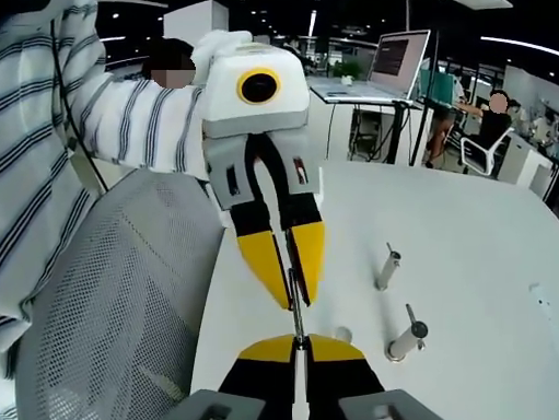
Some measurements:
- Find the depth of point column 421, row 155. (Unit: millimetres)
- 1832 millimetres
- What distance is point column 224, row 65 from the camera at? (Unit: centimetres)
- 11.8 centimetres
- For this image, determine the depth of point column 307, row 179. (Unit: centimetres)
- 15.6 centimetres
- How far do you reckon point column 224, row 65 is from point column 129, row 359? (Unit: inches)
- 11.0 inches
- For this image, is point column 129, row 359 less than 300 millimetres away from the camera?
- yes
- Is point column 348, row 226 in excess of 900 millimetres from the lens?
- no
